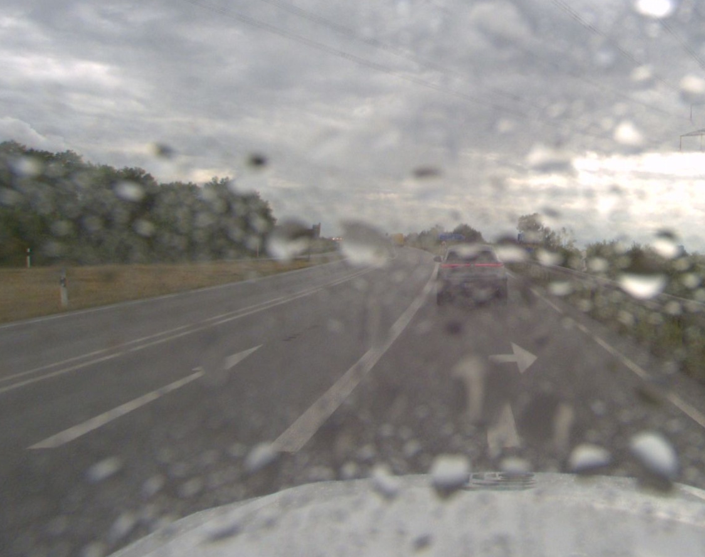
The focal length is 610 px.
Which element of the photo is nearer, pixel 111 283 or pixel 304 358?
pixel 304 358

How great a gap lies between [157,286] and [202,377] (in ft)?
61.2

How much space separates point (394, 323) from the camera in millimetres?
11665

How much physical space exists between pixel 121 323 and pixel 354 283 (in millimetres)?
10938

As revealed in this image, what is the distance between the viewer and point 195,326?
41.7ft

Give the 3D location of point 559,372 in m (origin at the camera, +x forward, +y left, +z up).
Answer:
(6.76, -2.42, -1.08)

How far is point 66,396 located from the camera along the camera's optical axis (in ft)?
23.5

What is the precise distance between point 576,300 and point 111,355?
1050 centimetres

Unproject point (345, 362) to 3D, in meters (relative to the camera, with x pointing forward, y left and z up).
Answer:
(8.13, 0.01, -1.06)

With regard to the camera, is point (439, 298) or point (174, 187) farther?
point (174, 187)

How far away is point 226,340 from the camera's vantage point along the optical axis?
421 inches

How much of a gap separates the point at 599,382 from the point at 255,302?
39.9 feet

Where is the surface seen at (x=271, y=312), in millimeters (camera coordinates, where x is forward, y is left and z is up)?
(14906, 1718, -745)

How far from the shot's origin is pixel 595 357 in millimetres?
7519

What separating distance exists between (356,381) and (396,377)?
0.48 meters

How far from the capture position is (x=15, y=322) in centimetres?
1686

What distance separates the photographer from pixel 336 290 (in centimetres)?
2059

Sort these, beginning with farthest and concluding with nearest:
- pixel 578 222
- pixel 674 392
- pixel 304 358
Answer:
1. pixel 578 222
2. pixel 304 358
3. pixel 674 392

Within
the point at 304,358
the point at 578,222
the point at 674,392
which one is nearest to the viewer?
the point at 674,392

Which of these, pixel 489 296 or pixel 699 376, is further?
pixel 489 296

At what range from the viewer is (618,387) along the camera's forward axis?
591 centimetres

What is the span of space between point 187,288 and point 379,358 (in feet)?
51.9

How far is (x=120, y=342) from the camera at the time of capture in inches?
425
